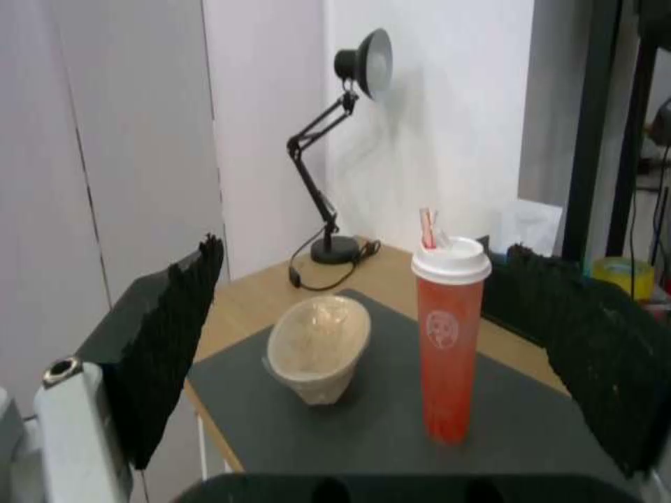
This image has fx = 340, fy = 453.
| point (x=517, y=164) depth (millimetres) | 765 |
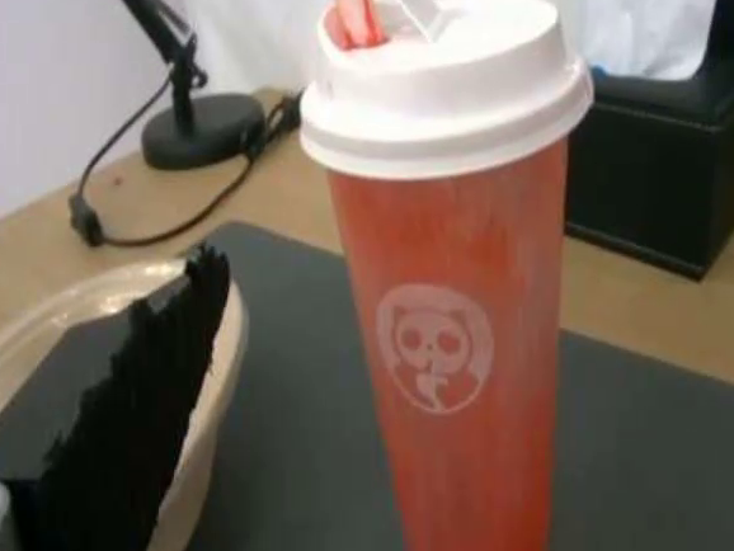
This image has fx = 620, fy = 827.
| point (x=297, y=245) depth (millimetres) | 540 |
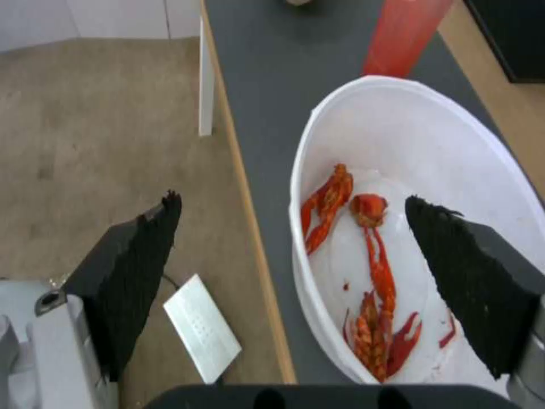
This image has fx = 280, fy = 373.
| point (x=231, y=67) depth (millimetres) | 367 |
